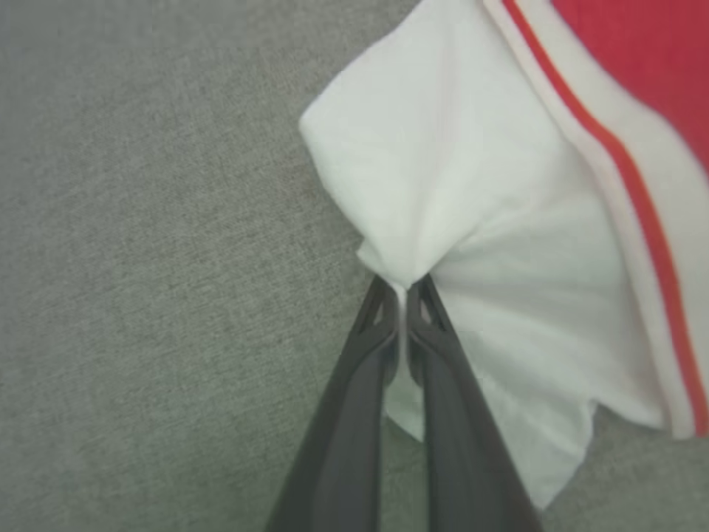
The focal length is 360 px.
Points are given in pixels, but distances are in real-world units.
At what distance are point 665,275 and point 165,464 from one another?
150 mm

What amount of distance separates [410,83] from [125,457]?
144 mm

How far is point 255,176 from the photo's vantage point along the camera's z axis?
0.387ft

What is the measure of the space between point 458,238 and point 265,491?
0.09 meters

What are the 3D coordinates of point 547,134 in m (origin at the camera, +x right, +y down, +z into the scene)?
(0.055, -0.038, 0.096)

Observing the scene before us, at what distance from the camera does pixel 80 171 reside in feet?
0.44

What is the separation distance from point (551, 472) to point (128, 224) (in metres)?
0.15

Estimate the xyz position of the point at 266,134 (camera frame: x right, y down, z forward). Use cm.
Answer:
(-2.8, -4.3, 11.9)

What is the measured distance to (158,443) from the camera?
115mm

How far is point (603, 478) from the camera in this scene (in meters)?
0.09

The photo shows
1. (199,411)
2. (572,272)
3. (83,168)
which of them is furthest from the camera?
(83,168)

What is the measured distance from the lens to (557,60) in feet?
0.32

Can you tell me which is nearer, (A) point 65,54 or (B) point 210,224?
(B) point 210,224

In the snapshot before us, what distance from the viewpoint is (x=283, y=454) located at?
0.11 meters

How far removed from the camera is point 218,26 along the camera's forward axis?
0.13 meters

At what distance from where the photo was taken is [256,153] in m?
0.12

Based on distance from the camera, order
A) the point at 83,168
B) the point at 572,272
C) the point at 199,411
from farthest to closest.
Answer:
the point at 83,168 > the point at 199,411 > the point at 572,272

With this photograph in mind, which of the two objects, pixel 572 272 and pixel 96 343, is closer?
pixel 572 272

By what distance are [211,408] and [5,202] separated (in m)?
0.12

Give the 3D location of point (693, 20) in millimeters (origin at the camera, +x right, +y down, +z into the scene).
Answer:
(101, -74, 92)

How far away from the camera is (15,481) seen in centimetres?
12.6

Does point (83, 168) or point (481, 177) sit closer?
point (481, 177)

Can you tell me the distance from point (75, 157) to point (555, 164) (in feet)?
0.54
